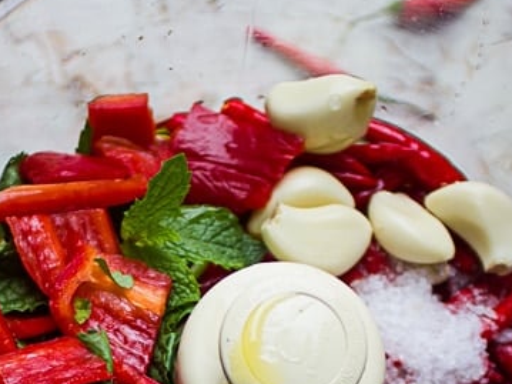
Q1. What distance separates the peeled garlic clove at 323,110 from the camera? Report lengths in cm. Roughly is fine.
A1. 55

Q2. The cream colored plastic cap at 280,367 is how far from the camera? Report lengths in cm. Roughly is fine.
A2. 49

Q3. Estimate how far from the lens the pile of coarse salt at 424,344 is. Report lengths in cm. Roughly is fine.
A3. 55

